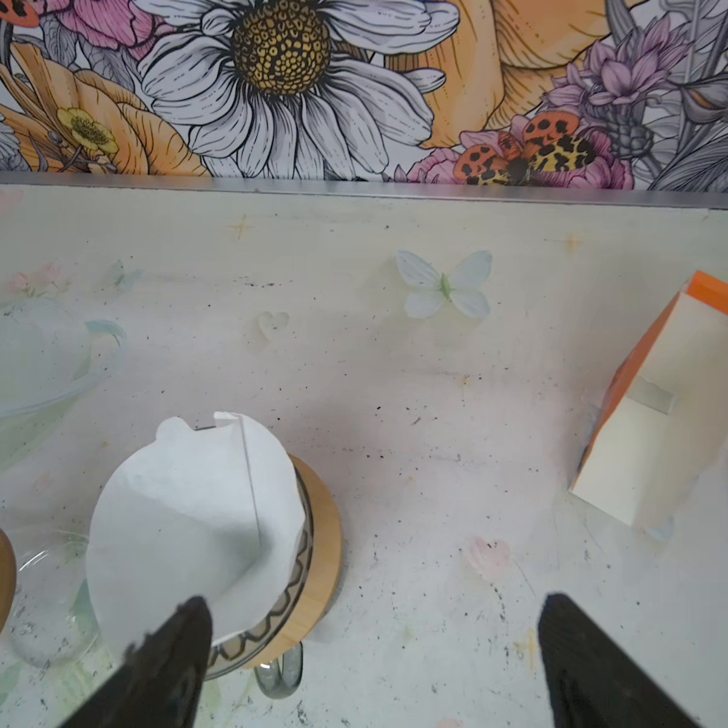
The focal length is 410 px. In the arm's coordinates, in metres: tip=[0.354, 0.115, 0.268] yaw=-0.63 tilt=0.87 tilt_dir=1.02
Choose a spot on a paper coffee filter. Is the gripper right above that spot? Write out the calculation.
Paper coffee filter: pixel (196, 526)
Spot straight below the gripper: (402, 582)
Gap right in the image ~ -0.117 m
Gap up in the image ~ 0.033 m
Image right, in the arm's axes = (cos(yaw), sin(yaw)) = (cos(-0.63), sin(-0.63)) = (0.808, -0.589)
Image up, in the arm's axes = (-sin(yaw), cos(yaw)) = (0.589, 0.808)
Move = gap right * image right + gap up * image up = -0.117 * (0.808, -0.589) + 0.033 * (0.589, 0.808) = (-0.075, 0.096) m
Target = tip + move = (0.354, 0.115) + (-0.075, 0.096) = (0.279, 0.211) m
Length of the move = sqrt((-0.075)**2 + 0.096**2) = 0.122 m
Lined up (within 0.02 m)? 0.122 >= 0.02, so no
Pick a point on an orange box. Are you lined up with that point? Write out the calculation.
Orange box: pixel (645, 489)
Spot straight below the gripper: (402, 582)
Gap right in the image ~ 0.190 m
Gap up in the image ~ 0.060 m
Image right, in the arm's axes = (cos(yaw), sin(yaw)) = (cos(-0.63), sin(-0.63)) = (0.808, -0.589)
Image up, in the arm's axes = (-sin(yaw), cos(yaw)) = (0.589, 0.808)
Move = gap right * image right + gap up * image up = 0.190 * (0.808, -0.589) + 0.060 * (0.589, 0.808) = (0.189, -0.063) m
Target = tip + move = (0.354, 0.115) + (0.189, -0.063) = (0.543, 0.052) m
Length of the move = sqrt(0.189**2 + (-0.063)**2) = 0.199 m
Lined up (within 0.02 m)? 0.199 >= 0.02, so no
